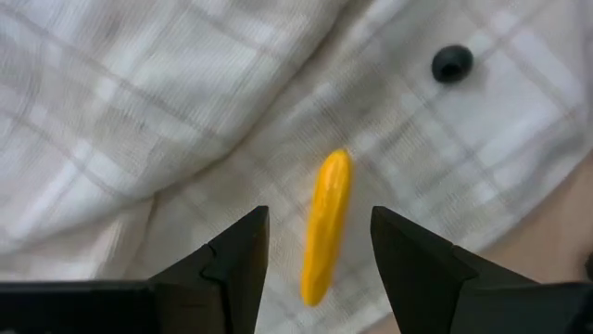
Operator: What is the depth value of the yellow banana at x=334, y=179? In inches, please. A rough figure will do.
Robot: The depth is 5 in.
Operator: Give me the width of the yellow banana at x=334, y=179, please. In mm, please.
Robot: Something like 15 mm.
